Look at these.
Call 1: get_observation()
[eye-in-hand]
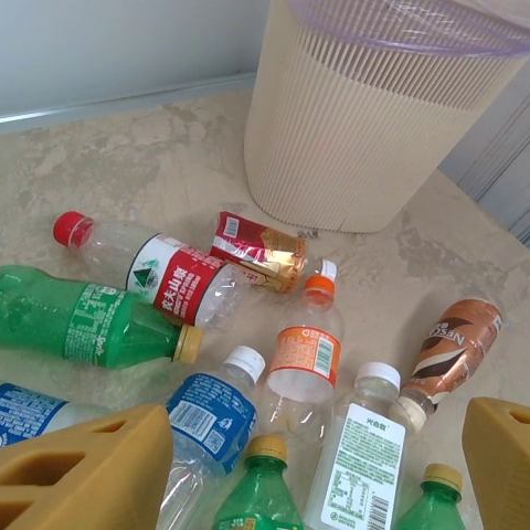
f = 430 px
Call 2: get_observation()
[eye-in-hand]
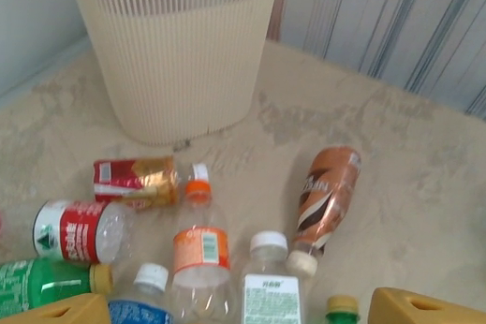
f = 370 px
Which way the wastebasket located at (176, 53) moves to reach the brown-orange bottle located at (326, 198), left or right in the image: right.
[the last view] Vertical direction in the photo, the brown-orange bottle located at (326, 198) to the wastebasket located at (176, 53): up.
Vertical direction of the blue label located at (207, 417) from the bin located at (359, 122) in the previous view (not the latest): down
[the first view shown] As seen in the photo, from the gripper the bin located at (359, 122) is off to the right.
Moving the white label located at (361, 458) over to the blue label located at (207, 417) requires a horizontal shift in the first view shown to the left.
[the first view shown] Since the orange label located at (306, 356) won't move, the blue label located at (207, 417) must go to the right in the image to meet it.
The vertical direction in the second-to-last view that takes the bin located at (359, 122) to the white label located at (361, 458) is down.
